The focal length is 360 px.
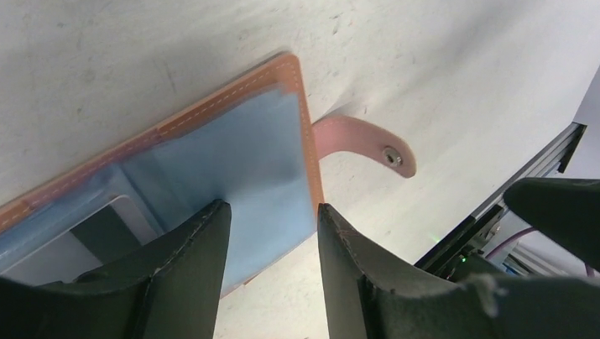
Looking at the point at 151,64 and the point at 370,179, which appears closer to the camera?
the point at 151,64

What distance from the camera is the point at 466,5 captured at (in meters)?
0.200

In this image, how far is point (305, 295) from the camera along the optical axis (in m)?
0.250

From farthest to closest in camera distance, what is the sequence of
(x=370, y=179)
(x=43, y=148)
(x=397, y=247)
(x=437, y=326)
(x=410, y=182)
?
1. (x=397, y=247)
2. (x=410, y=182)
3. (x=370, y=179)
4. (x=43, y=148)
5. (x=437, y=326)

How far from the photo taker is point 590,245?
0.146m

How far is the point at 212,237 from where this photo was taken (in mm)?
117

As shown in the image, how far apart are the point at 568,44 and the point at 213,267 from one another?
1.248ft

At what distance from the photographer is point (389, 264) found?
0.084 meters

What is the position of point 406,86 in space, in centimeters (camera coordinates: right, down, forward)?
(5.8, -4.6, 20.2)

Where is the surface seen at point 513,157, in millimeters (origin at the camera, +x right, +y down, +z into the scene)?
(237, -14, 409)

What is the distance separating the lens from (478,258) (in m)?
0.427

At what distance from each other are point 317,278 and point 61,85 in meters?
0.196

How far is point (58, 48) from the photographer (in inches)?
3.53

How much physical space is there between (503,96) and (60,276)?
1.051 ft

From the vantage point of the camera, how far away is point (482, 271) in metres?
0.408

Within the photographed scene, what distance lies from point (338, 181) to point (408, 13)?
0.092 metres

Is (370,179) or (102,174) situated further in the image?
(370,179)

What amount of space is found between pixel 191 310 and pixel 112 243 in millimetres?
40

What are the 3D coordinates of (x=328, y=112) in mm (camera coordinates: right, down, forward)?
(13, -26, 170)

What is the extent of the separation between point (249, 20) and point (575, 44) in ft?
1.199

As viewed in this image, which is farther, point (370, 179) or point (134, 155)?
point (370, 179)

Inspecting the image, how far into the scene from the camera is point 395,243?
31.0 centimetres

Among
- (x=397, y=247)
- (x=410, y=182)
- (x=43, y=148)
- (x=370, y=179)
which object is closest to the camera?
(x=43, y=148)
